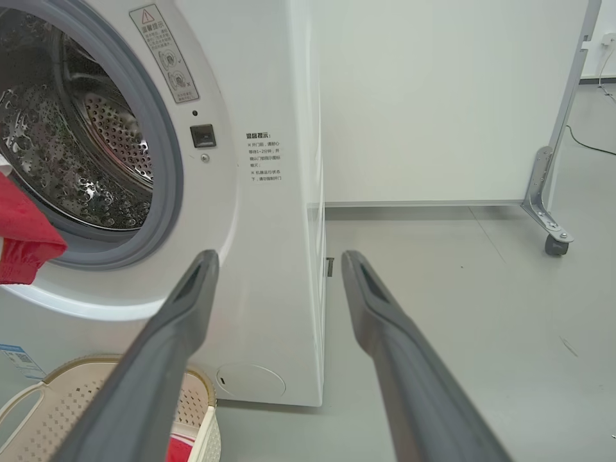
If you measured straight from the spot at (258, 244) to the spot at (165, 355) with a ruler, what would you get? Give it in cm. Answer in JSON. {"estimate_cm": 24.5}
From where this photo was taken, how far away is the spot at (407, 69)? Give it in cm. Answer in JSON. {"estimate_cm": 72.5}
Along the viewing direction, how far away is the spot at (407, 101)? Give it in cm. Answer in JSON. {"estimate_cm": 76.5}
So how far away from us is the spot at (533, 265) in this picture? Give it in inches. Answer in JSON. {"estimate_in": 30.3}
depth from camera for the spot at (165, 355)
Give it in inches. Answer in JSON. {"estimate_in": 2.4}
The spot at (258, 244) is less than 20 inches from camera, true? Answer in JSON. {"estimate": true}
